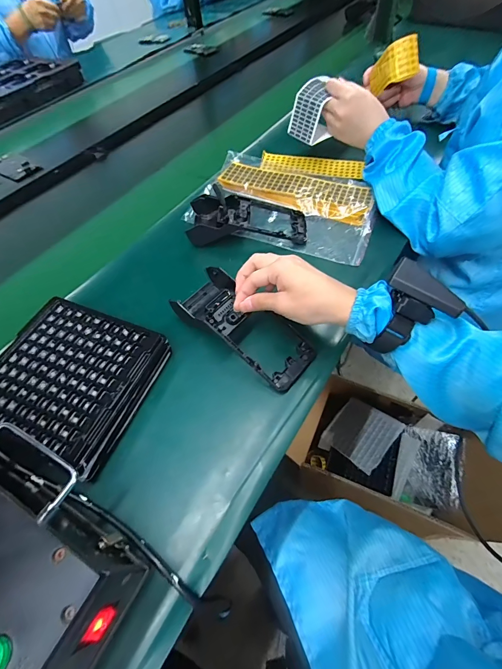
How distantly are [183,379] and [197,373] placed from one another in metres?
0.018

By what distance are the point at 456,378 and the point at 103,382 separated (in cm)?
35.6

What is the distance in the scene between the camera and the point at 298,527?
493mm

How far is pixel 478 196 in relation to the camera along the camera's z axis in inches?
15.90

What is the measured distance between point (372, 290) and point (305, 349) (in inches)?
4.02

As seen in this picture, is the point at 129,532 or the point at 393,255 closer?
the point at 129,532

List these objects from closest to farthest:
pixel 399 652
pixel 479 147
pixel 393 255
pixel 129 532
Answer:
1. pixel 129 532
2. pixel 399 652
3. pixel 479 147
4. pixel 393 255

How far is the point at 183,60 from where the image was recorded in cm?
112.4

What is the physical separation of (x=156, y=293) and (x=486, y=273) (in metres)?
0.534

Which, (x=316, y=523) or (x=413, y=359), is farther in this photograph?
(x=316, y=523)

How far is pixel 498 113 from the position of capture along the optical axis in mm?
374

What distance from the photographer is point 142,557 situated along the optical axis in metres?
0.282

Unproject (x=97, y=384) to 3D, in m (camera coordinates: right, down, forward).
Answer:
(-0.161, 0.053, 0.339)

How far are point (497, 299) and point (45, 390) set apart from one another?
692 mm

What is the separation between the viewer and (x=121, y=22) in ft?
5.973

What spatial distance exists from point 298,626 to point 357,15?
1.636 m

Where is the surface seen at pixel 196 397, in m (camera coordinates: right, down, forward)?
(-0.064, 0.073, 0.376)

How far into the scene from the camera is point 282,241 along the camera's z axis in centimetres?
49.3

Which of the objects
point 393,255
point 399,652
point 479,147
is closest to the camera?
point 399,652

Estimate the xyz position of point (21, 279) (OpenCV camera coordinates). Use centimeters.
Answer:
(-41.0, -9.8, 57.6)

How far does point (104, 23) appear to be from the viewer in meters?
1.790

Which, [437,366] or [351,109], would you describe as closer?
[437,366]

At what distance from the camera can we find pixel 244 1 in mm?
1370
